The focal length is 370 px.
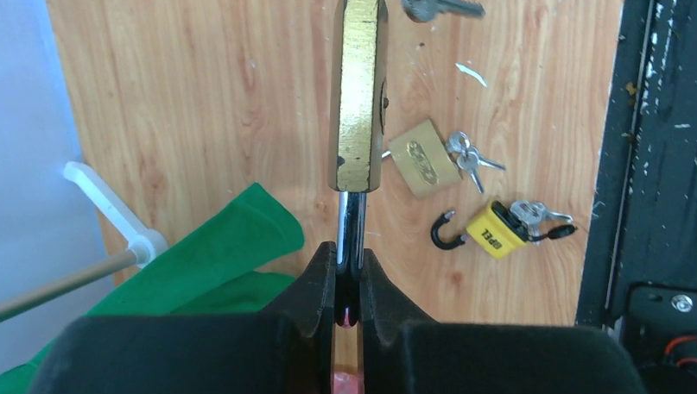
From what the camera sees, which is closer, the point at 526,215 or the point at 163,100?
the point at 526,215

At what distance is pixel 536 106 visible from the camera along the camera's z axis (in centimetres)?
32.6

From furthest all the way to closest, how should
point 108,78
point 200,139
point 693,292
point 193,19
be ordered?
point 108,78 → point 200,139 → point 193,19 → point 693,292

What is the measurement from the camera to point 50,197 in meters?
0.57

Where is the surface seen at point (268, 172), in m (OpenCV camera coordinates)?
(-0.098, -0.029, 0.459)

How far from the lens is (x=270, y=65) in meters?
0.42

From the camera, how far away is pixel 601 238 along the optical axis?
33.4 centimetres

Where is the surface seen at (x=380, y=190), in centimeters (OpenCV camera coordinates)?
(3.5, -0.7, 40.6)

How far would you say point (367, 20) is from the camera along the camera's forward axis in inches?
3.47

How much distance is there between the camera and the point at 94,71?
53.2 centimetres

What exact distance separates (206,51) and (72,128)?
30.7 centimetres

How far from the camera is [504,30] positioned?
1.053 ft

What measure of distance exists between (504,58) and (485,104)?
1.64 inches

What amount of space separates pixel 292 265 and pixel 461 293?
0.21 metres

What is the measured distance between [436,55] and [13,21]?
1.914ft

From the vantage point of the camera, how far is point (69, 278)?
0.46m

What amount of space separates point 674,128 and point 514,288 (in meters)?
0.19

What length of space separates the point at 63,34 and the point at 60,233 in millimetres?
299

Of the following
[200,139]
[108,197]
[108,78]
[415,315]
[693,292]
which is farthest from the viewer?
[108,197]

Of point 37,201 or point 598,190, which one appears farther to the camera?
point 37,201

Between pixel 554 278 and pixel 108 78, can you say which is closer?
pixel 554 278

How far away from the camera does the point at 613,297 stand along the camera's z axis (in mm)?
342

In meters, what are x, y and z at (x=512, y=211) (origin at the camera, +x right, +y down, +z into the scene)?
(0.151, 0.014, 0.342)
